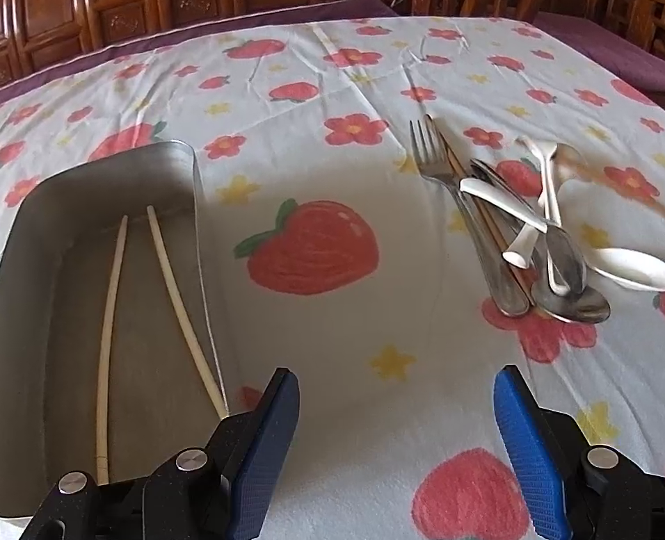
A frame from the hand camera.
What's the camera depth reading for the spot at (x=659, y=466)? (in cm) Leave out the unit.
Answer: 14.5
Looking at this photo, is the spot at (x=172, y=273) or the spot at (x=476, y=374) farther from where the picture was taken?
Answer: spot at (x=172, y=273)
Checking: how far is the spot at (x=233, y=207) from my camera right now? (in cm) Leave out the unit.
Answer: 28.3
